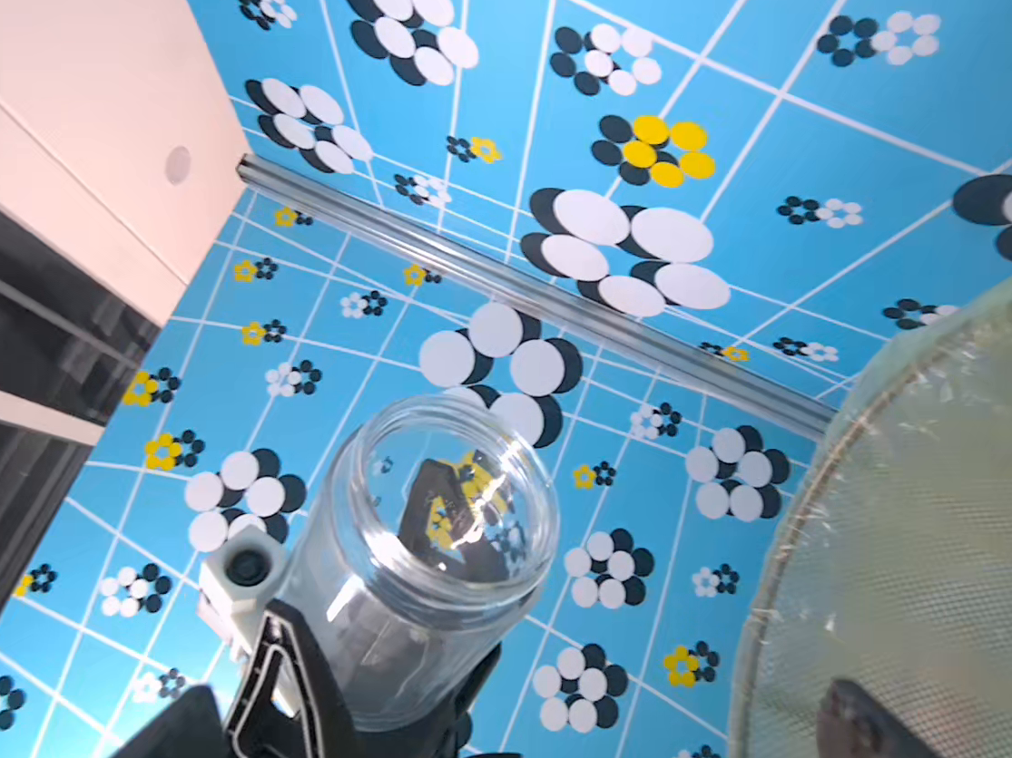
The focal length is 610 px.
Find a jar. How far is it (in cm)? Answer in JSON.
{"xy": [422, 555], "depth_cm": 18.3}
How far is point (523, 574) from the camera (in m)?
0.194
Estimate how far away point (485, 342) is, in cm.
88.6
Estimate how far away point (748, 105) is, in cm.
48.8
